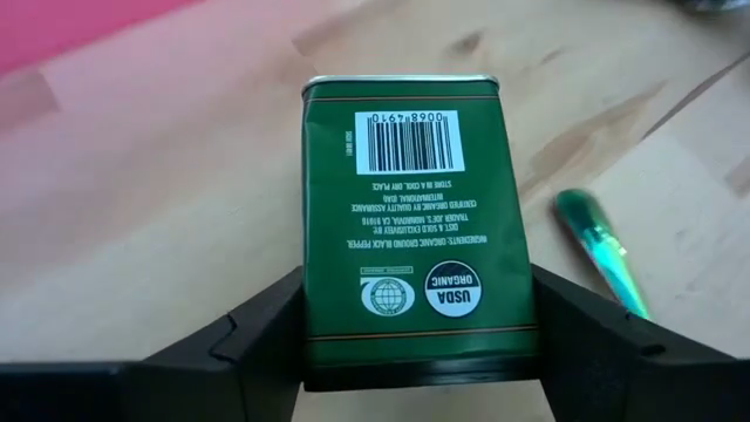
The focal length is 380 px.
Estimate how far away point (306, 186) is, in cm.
9.3
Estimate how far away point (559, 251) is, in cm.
14.5
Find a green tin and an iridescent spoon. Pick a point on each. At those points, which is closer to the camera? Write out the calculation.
Green tin: pixel (420, 294), depth: about 8.5 cm
Iridescent spoon: pixel (577, 205), depth: about 14.6 cm
Compare the depths: 8.5 < 14.6
Closer to the camera: green tin
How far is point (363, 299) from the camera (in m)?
0.084
